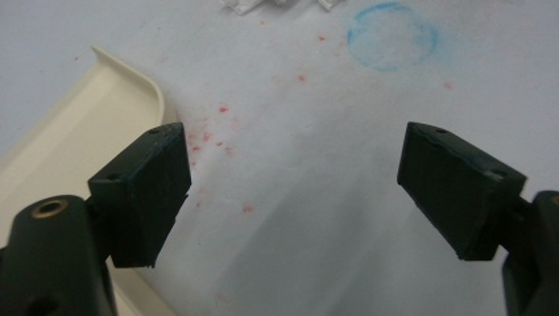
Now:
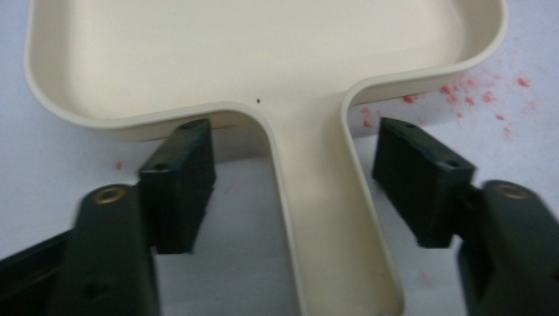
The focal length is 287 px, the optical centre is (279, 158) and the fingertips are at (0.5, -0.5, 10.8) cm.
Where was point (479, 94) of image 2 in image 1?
[200, 139]
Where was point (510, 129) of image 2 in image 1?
[229, 146]
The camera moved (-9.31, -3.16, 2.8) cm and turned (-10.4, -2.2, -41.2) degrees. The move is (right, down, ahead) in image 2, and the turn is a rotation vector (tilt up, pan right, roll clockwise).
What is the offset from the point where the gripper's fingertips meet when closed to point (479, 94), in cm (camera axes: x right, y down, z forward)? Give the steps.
In image 1: (200, 139)
Lens distortion: small
With the camera's turn undone = (200, 139) rotated by (10.4, 2.2, 41.2) degrees = (259, 44)
Parallax in x = 259 - 479 = -220 px
Pixels from centre = 259 - 279 = -20 px
Depth = (focal length × move right - pixels from centre × move ahead) / parallax = (287 × (-9.31) - (-20) × 2.8) / (-220) = (-2671.97 - (-56)) / (-220) = -2615.97 / (-220) = 11.9 cm
Right of the camera = (x - centre x) × depth / focal length = (479 - 279) × 11.9 / 287 = 8.3 cm
Down from the camera = (y - centre y) × depth / focal length = (94 - 158) × 11.9 / 287 = -2.7 cm
From the fingertips = (right, down, depth) - fingertips = (8.3, -2.7, 11.9) - (0.5, -0.5, 10.8) = (7.8, -2.2, 1.1) cm
Between the fingers? no
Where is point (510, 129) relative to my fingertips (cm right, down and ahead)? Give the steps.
In image 1: (229, 146)
Lens distortion: small
With the camera's turn undone = (229, 146) rotated by (10.4, 2.2, 41.2) degrees = (277, 70)
Parallax in x = 277 - 510 = -233 px
Pixels from centre = 277 - 279 = -2 px
Depth = (focal length × move right - pixels from centre × move ahead) / parallax = (287 × (-9.31) - (-2) × 2.8) / (-233) = (-2671.97 - (-5.6)) / (-233) = -2666.37 / (-233) = 11.4 cm
Right of the camera = (x - centre x) × depth / focal length = (510 - 279) × 11.4 / 287 = 9.2 cm
Down from the camera = (y - centre y) × depth / focal length = (129 - 158) × 11.4 / 287 = -1.2 cm
From the fingertips = (right, down, depth) - fingertips = (9.2, -1.2, 11.4) - (0.5, -0.5, 10.8) = (8.7, -0.7, 0.6) cm
Between the fingers? no
